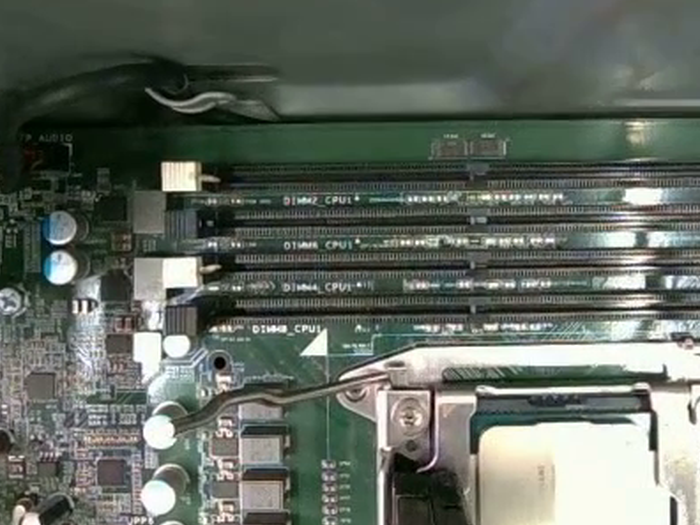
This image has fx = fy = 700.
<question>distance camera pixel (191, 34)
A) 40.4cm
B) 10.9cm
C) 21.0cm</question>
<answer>B) 10.9cm</answer>
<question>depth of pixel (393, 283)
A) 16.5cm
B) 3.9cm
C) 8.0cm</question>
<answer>A) 16.5cm</answer>
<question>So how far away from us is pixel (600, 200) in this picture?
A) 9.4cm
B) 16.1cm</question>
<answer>B) 16.1cm</answer>
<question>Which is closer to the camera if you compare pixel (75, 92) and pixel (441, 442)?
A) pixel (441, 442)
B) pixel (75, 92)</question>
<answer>B) pixel (75, 92)</answer>
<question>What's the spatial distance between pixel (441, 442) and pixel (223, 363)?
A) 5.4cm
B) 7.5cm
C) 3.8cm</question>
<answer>A) 5.4cm</answer>
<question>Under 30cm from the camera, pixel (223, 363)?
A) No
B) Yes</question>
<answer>B) Yes</answer>
